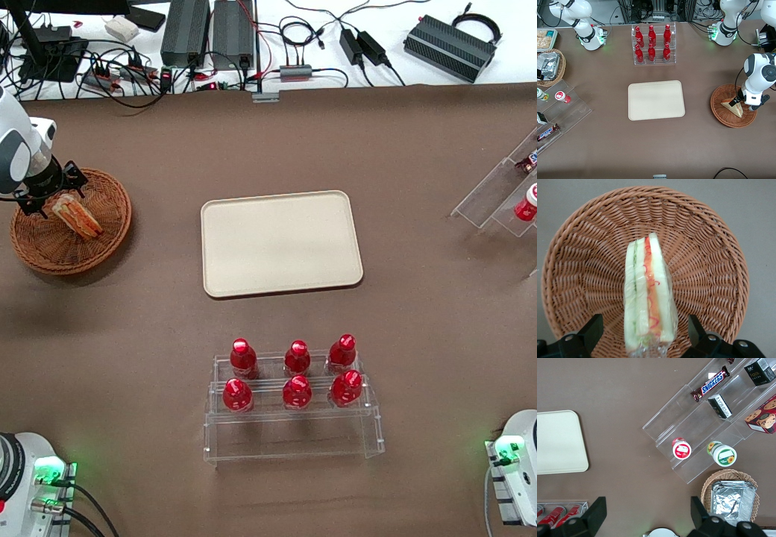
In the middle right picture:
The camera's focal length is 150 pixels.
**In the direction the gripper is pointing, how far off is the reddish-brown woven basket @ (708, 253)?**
0.08m

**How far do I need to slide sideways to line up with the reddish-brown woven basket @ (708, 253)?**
right: 0.09m

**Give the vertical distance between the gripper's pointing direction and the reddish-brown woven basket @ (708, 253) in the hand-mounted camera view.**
up: 0.07m

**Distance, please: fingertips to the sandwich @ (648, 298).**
0.03m

